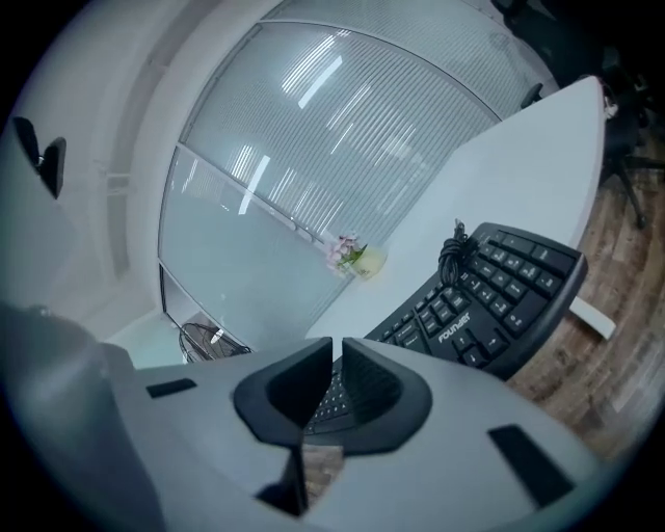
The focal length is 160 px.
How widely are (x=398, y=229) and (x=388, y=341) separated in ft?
1.551

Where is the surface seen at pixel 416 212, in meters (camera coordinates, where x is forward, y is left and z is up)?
(0.499, -0.277, 0.175)

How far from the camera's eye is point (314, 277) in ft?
2.541

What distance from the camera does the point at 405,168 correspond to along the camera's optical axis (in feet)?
1.798

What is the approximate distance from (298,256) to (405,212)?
0.524 meters

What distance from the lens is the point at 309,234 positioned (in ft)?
2.272

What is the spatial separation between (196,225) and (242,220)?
42.9 centimetres

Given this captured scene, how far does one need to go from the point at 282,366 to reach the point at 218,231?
1.022 m

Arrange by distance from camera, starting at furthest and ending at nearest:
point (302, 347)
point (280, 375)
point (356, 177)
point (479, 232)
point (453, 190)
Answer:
1. point (356, 177)
2. point (453, 190)
3. point (479, 232)
4. point (302, 347)
5. point (280, 375)

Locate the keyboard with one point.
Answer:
(498, 302)

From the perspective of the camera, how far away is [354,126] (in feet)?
1.725

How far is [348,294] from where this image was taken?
628 mm

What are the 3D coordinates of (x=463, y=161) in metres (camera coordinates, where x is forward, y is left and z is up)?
(0.342, -0.380, 0.301)

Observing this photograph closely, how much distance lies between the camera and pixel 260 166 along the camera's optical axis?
0.646 m

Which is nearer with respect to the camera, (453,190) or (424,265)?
(424,265)

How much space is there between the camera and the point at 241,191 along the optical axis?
698 millimetres

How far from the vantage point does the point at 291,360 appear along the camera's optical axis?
6.9cm

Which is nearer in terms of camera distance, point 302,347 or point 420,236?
point 302,347
